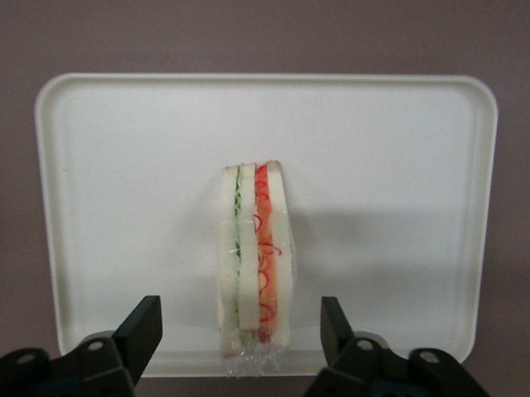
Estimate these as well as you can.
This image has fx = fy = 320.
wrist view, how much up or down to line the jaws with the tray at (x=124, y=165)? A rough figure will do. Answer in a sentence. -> On the wrist cam picture, the tray at (x=124, y=165) is away from where the fingers aim, vertically, by 0.06 m up.
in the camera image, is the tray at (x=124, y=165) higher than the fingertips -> Yes.
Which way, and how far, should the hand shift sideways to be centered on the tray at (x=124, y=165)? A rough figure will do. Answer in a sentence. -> Measured left/right from the fingertips, the tray at (x=124, y=165) sits 0.11 m left.
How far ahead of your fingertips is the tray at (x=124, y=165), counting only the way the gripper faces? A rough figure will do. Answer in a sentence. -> To be level with the tray at (x=124, y=165), the gripper must still advance 0.12 m.
